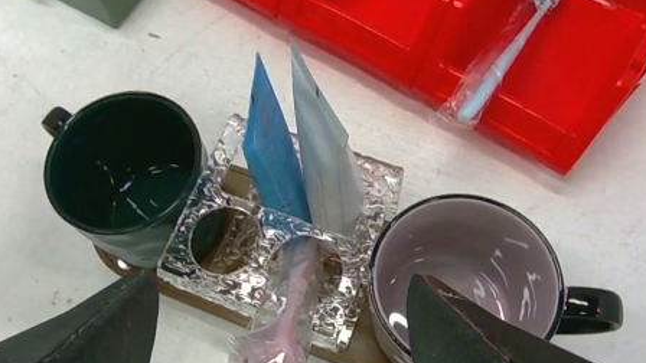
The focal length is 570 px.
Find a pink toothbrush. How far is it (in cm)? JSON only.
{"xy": [270, 353], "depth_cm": 18.5}
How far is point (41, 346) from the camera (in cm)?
9.2
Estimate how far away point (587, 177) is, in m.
0.39
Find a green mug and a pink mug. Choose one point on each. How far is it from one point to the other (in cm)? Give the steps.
Green mug: at (126, 176), depth ≈ 38.4 cm
Pink mug: at (467, 281), depth ≈ 33.7 cm
Difference across the image ≈ 22.7 cm
Depth difference = 38.4 - 33.7 = 4.7 cm
Total distance = √(difference across the image² + depth difference²) = √(22.7² + 4.7²) = 23.2 cm
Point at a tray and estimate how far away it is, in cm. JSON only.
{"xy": [369, 357], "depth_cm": 34.0}
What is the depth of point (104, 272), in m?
0.41
